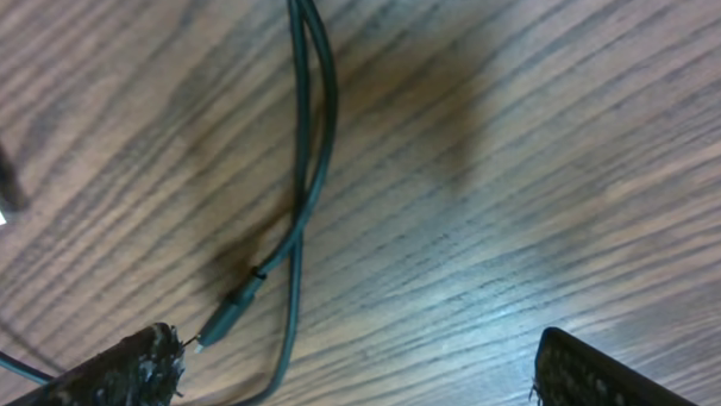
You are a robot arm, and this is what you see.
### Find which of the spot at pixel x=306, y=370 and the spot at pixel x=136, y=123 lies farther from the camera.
the spot at pixel x=306, y=370

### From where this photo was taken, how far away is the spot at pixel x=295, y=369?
16.8 cm

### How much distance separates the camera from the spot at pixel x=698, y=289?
14.4 cm

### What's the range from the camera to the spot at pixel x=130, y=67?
12.5 cm

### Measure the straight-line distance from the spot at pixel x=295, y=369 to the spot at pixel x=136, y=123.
11.7 cm

